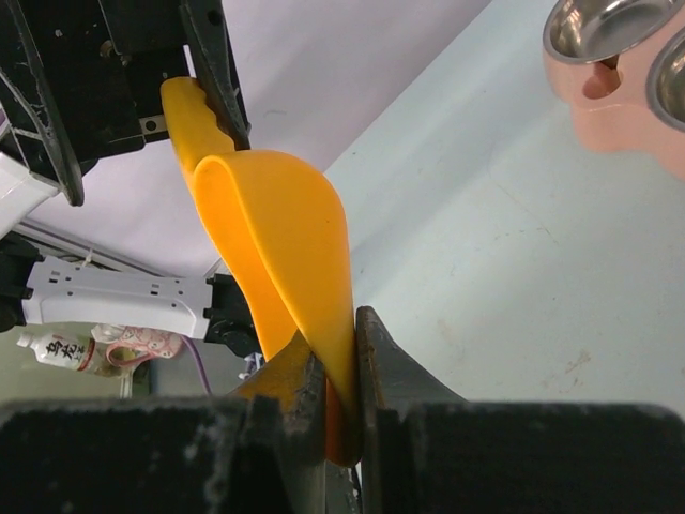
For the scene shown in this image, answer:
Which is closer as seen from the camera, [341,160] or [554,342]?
[554,342]

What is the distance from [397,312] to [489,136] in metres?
0.243

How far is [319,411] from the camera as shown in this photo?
8.5 centimetres

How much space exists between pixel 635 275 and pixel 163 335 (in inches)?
30.69

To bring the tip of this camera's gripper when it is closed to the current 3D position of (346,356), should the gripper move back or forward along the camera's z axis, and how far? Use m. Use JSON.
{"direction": "back", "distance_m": 0.039}

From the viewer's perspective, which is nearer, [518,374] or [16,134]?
[16,134]

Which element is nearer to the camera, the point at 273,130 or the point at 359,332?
the point at 359,332

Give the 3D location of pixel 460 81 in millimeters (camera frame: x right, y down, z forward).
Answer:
(165, -244, 640)

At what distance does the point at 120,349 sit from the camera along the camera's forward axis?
0.929 metres

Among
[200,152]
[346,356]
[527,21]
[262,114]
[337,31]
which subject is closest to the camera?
[346,356]

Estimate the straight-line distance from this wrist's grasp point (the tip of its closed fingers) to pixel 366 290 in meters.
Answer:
0.460

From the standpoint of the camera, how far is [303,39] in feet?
2.239

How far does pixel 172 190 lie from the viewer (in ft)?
2.639

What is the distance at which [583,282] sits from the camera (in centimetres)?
41.2

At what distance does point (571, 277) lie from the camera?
0.421 metres

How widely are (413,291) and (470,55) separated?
35.6 cm

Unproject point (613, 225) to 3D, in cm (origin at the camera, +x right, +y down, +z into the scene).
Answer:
(24.6, -2.9, 41.3)

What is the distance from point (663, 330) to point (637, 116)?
18.4 centimetres

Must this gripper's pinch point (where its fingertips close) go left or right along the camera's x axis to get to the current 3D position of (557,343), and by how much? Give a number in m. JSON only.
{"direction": "right", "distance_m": 0.191}

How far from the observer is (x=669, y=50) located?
38.3 centimetres

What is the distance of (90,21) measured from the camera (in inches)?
9.22

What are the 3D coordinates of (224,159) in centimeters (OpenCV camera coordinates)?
(-3.6, -3.0, 13.9)

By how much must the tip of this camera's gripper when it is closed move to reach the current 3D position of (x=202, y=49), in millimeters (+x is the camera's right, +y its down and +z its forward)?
(-68, -119, 74)

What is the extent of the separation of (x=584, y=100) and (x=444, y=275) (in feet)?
0.735

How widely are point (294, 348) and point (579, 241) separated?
15.83 inches

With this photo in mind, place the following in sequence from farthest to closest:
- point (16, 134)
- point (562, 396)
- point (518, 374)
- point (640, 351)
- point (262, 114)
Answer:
point (262, 114)
point (518, 374)
point (562, 396)
point (640, 351)
point (16, 134)

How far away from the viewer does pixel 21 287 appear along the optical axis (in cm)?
47.6
